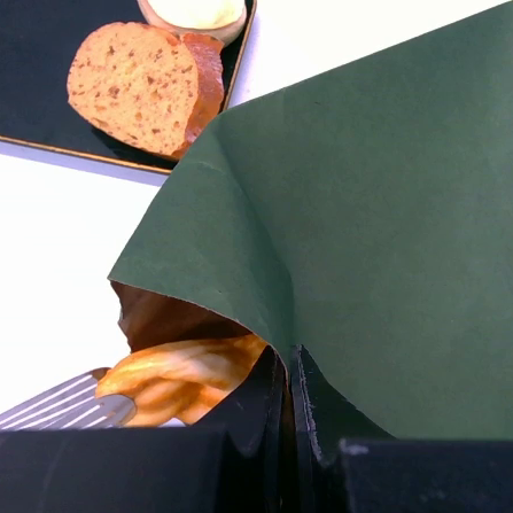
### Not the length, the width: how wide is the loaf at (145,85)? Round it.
Approximately 8 cm.

